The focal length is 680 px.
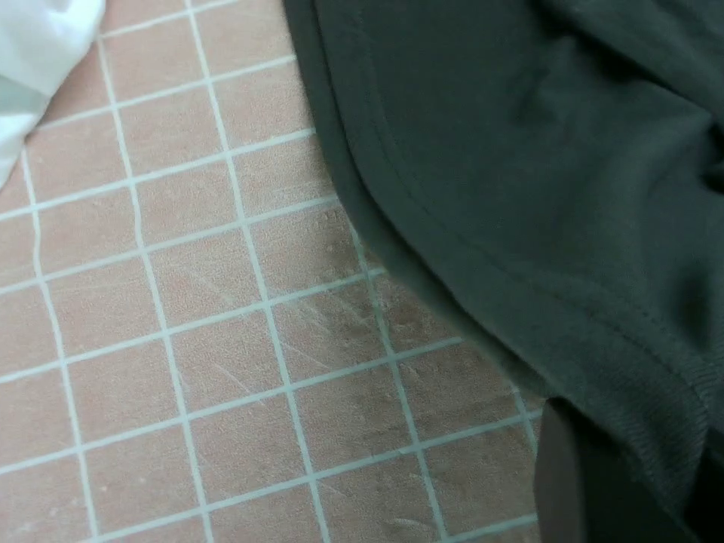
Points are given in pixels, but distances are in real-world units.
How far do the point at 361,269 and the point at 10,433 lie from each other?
0.566ft

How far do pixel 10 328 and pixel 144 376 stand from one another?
0.220ft

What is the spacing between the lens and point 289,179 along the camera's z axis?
12.63 inches

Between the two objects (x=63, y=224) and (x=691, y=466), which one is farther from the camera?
(x=63, y=224)

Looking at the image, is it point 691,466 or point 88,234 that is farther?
point 88,234

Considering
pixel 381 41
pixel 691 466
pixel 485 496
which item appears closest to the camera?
pixel 691 466

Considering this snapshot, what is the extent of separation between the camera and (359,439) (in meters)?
0.295

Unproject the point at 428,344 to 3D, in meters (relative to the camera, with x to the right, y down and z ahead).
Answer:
(0.030, 0.032, 0.302)

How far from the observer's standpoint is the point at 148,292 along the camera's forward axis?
12.28 inches

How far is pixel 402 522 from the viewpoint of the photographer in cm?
28.7

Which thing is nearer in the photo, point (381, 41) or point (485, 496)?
point (485, 496)

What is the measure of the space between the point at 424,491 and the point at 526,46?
0.686ft

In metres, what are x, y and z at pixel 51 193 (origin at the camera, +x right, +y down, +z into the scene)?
(-0.148, -0.037, 0.324)

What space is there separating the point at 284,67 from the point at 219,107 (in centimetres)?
3.8

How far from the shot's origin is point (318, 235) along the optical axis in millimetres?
315

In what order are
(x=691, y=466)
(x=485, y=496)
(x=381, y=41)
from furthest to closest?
1. (x=381, y=41)
2. (x=485, y=496)
3. (x=691, y=466)

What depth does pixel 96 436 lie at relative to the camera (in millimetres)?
299

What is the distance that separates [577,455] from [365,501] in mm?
211

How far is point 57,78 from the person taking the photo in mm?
312

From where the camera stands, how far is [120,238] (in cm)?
31.8

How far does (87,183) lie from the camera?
1.065 ft

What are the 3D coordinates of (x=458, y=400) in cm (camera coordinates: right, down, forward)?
(4.2, 5.6, 29.7)

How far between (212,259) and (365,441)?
108mm
